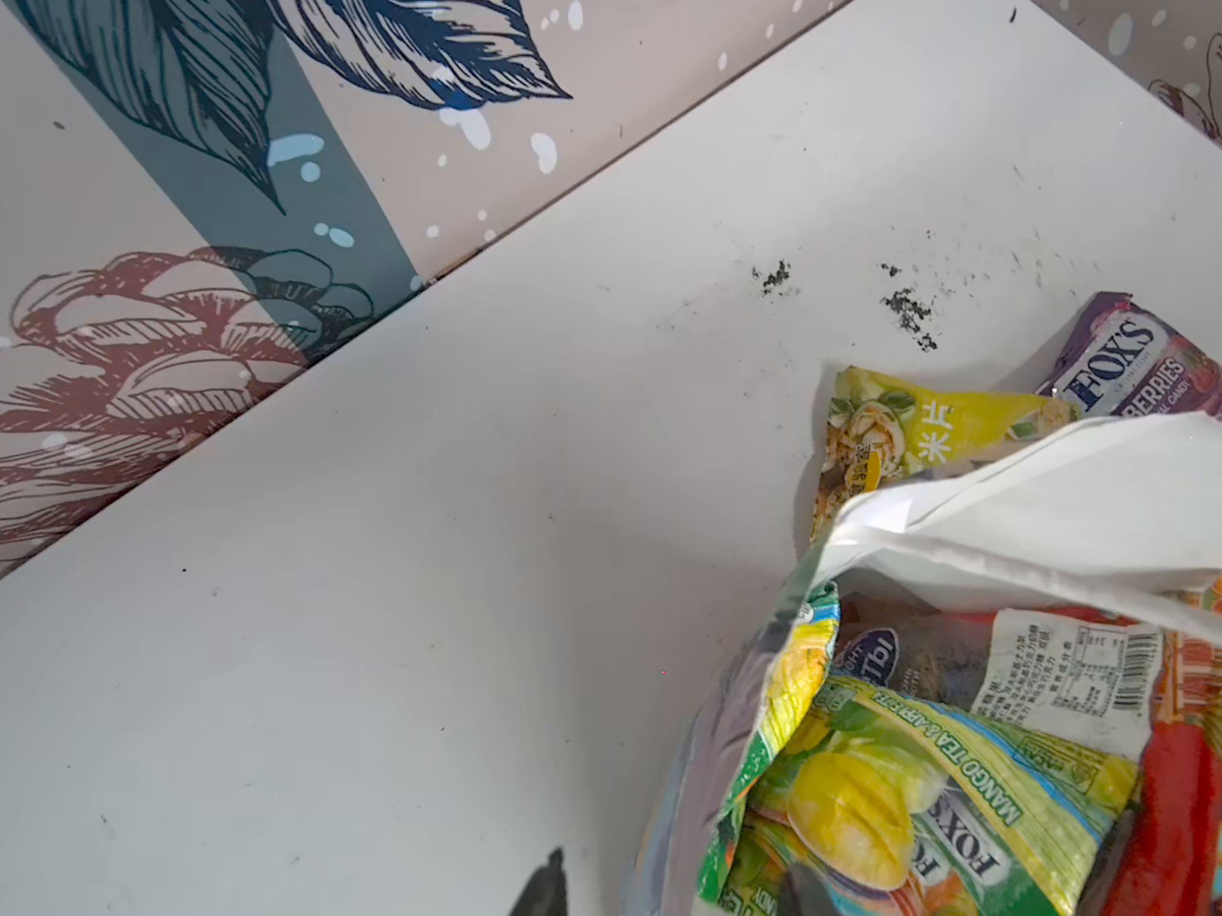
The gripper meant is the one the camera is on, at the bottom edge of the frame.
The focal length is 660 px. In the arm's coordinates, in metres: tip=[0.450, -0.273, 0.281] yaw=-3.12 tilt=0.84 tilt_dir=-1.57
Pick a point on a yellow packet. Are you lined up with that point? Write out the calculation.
Yellow packet: at (901, 429)
Going straight down, the gripper lands at: (653, 822)
Error right in the picture: about 0.139 m
Error up in the picture: about 0.189 m
Picture right, in the arm's axes = (cos(yaw), sin(yaw)) = (cos(-3.12), sin(-3.12)) = (-1.000, -0.022)
Picture up, in the arm's axes = (-sin(yaw), cos(yaw)) = (0.022, -1.000)
Move = error right * picture right + error up * picture up = 0.139 * (-1.000, -0.022) + 0.189 * (0.022, -1.000) = (-0.135, -0.192) m
Target = tip + move = (0.450, -0.273) + (-0.135, -0.192) = (0.315, -0.465) m
Length of the move = sqrt((-0.135)^2 + (-0.192)^2) = 0.235 m
Lined up (within 0.02 m)? 0.235 >= 0.02, so no
